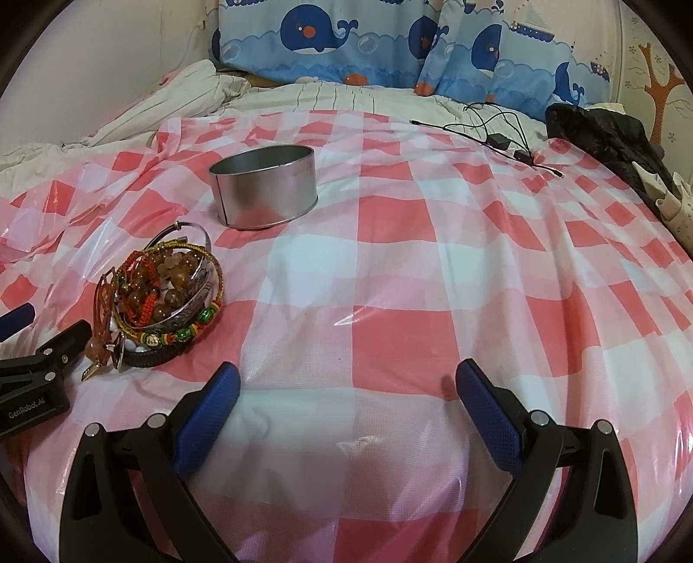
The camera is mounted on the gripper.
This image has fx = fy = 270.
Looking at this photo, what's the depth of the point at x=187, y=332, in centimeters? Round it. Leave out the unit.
12

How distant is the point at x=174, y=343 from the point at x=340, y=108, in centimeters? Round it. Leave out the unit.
71

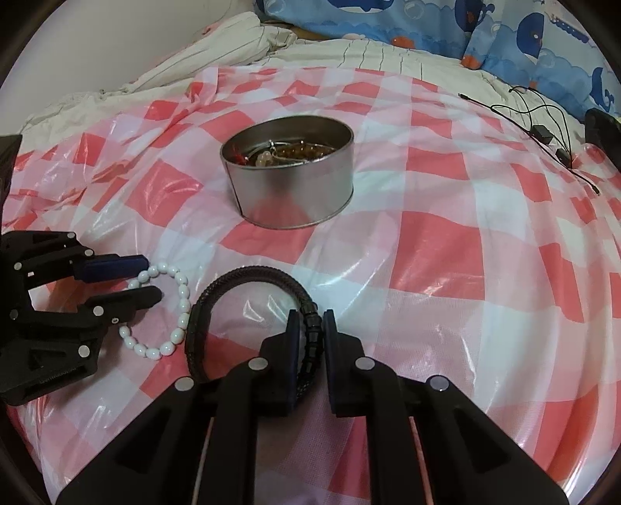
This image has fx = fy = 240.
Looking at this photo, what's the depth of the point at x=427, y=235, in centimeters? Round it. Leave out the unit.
13

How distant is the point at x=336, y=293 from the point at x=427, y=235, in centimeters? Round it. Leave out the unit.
7

